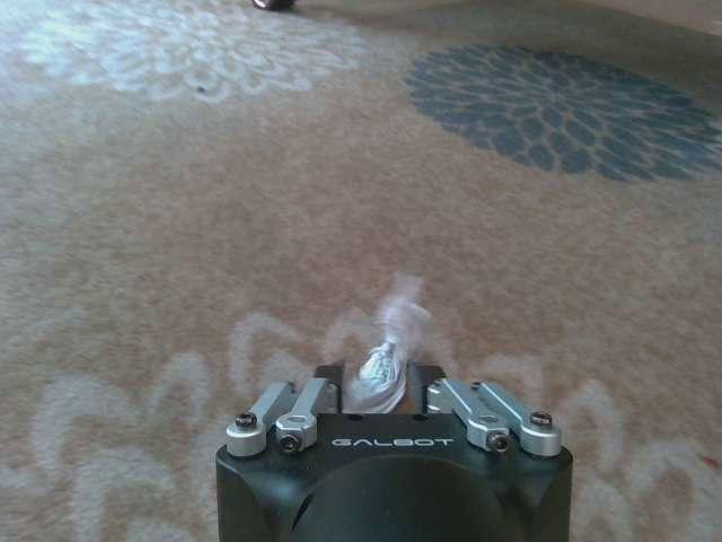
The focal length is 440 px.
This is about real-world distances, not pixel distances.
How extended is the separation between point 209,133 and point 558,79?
0.459 meters

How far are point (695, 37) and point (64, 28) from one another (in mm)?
1006

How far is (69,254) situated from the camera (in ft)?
0.944

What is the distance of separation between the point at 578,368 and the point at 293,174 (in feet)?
0.846

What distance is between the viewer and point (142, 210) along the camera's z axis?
1.069ft

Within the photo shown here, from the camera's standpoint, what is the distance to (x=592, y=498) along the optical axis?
0.655 feet

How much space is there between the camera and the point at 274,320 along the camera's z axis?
26.1cm

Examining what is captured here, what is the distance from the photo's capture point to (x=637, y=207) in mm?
375

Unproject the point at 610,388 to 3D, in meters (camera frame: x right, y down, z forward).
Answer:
(0.140, 0.064, 0.243)

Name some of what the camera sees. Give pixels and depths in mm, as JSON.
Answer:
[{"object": "patterned carpet", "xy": [169, 227], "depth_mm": 314}]

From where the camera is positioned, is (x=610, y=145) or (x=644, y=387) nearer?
(x=644, y=387)

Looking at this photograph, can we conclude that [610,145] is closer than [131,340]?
No

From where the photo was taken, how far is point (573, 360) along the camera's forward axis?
255mm

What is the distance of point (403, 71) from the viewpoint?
22.09 inches

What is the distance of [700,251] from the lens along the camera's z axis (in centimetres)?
33.6

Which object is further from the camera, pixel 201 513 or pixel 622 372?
pixel 622 372

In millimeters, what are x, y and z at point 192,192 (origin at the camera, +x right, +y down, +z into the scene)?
(-129, -64, 345)

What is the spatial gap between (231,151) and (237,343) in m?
0.212
